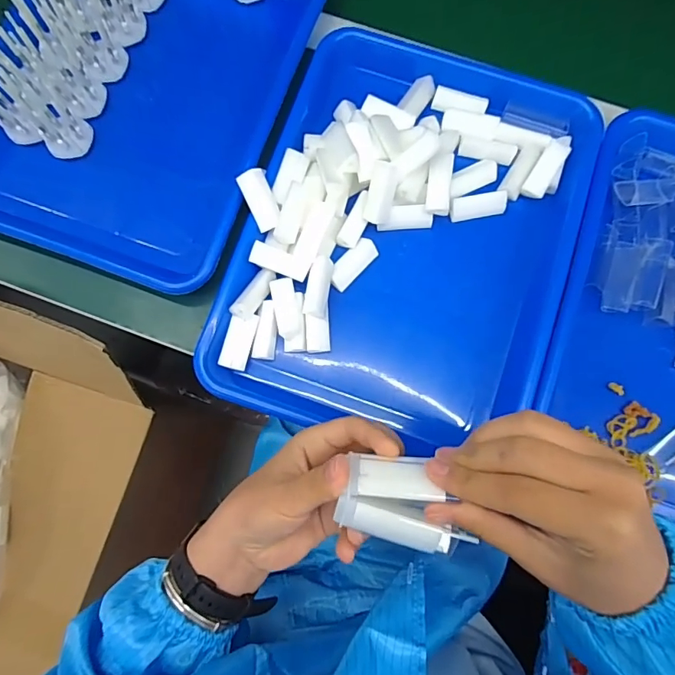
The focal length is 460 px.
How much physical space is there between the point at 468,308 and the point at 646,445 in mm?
169

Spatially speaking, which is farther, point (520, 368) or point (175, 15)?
point (175, 15)

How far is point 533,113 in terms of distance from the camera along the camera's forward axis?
402 mm

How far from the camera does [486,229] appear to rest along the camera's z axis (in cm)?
39.0

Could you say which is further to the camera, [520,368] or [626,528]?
[520,368]

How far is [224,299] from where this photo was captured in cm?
35.2

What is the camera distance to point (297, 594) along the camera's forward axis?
0.428 meters

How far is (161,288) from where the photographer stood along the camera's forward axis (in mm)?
350

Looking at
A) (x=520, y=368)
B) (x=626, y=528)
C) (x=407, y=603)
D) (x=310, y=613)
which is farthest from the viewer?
(x=310, y=613)

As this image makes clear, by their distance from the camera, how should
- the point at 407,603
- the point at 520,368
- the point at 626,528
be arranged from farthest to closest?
the point at 520,368 > the point at 407,603 > the point at 626,528

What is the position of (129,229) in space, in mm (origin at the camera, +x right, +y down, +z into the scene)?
(-181, -94, 389)

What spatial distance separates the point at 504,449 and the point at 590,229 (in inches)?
9.14

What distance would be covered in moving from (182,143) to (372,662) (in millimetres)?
431

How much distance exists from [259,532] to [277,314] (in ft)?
0.513

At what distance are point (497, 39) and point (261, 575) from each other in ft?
3.458

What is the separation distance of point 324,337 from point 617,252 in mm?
246

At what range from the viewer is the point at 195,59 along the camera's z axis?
42.2cm

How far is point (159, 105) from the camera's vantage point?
41.5 cm

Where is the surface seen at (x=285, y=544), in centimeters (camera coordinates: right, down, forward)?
(-3.3, 12.8, 28.5)

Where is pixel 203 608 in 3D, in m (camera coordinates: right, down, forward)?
(-0.084, 0.168, 0.285)

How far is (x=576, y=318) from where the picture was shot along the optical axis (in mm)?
367

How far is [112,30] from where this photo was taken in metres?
0.388
